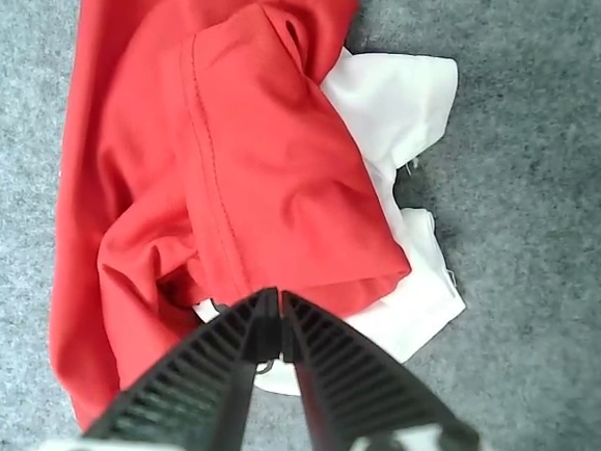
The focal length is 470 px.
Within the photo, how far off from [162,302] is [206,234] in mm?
48

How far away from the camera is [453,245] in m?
0.246

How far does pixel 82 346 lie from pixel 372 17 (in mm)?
212

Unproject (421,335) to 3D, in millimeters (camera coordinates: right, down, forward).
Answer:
(64, 58, 248)

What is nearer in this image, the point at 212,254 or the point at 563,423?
the point at 212,254

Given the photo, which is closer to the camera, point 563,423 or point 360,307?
point 360,307

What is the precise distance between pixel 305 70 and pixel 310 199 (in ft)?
0.175

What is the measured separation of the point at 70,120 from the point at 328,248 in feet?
0.392

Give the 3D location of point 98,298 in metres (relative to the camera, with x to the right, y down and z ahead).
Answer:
(-0.092, 0.033, 0.216)

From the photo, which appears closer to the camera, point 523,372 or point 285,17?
point 285,17

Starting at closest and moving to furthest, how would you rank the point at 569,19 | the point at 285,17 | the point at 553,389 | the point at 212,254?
1. the point at 285,17
2. the point at 212,254
3. the point at 569,19
4. the point at 553,389

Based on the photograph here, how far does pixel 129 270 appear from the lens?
0.665 feet

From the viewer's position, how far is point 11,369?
292 mm

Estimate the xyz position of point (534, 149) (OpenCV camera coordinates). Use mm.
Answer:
(117, -38, 234)

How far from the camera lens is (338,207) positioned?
0.621 ft

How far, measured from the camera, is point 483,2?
0.749 feet

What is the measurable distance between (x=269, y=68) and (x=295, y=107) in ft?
0.057

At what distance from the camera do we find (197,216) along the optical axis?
0.194 metres

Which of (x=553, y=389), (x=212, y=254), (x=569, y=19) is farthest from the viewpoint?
(x=553, y=389)

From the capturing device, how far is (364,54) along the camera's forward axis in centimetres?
22.0

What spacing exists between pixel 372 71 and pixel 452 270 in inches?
4.38

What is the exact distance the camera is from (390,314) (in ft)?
0.684

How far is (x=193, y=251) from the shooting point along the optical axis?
0.669 feet
